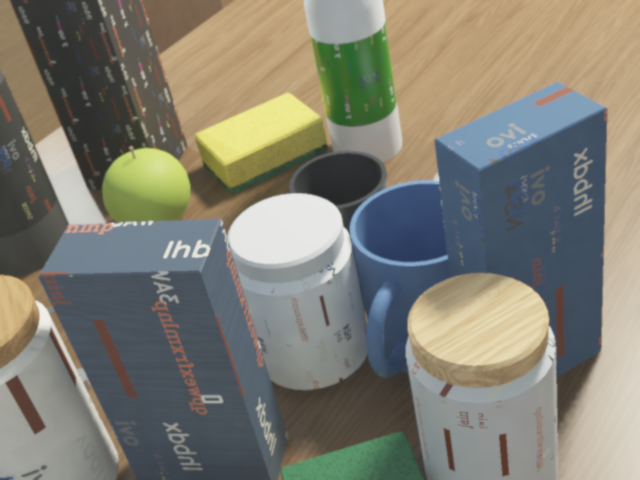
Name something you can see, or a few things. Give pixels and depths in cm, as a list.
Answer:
- jar (301, 289): 52.5 cm
- box (533, 207): 46.8 cm

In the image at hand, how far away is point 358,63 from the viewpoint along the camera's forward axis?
2.319 ft

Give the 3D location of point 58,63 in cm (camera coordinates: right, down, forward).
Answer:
(-20.9, -14.1, 73.1)

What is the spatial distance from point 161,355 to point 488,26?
1.931ft

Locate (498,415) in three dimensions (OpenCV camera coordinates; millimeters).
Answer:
(83, 82, 425)

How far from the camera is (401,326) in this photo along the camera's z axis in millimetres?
554

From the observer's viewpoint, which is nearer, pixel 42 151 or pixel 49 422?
pixel 49 422

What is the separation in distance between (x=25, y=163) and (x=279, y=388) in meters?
0.270

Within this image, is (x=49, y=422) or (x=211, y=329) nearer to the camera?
(x=211, y=329)

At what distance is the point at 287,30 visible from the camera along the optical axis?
995 mm

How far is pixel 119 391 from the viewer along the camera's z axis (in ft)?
1.604

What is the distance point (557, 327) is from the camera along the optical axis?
1.740 feet

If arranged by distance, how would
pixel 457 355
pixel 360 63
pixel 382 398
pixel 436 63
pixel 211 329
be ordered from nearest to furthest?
pixel 457 355 < pixel 211 329 < pixel 382 398 < pixel 360 63 < pixel 436 63

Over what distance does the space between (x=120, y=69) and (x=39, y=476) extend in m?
0.345

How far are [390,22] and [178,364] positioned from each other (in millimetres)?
598

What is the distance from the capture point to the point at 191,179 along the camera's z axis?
2.620ft

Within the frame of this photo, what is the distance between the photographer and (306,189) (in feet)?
2.061

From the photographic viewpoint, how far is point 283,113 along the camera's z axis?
793 mm
